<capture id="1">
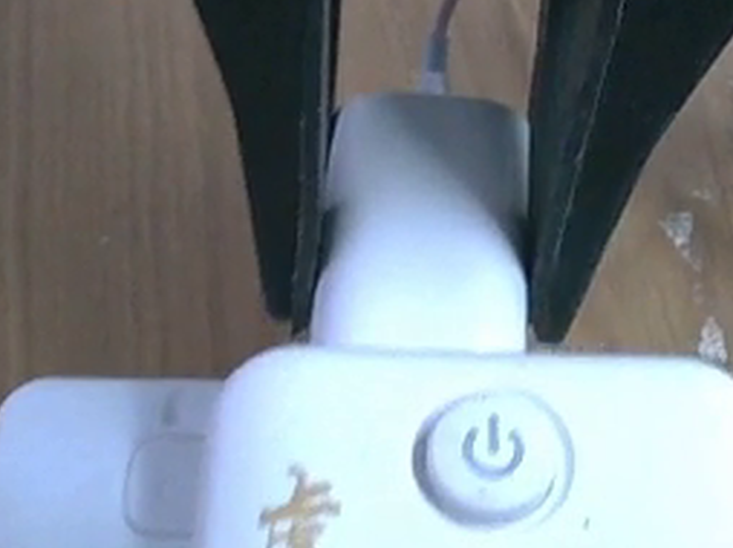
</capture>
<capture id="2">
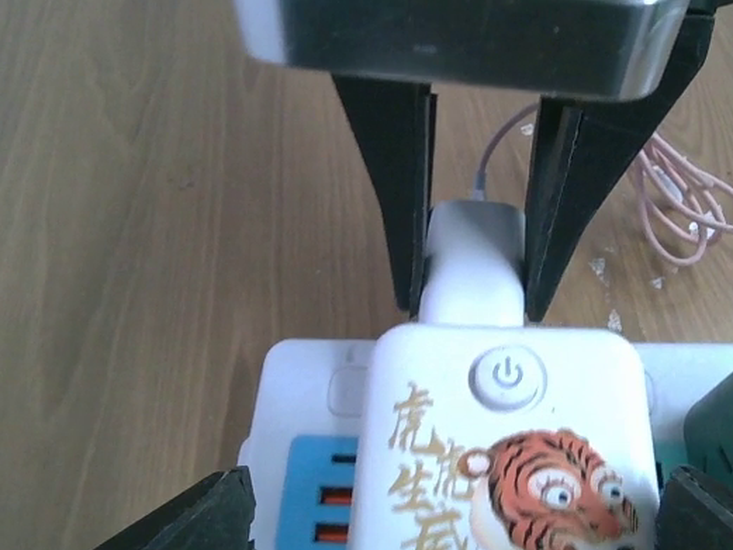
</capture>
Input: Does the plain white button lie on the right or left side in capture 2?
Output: right
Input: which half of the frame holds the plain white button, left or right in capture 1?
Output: right
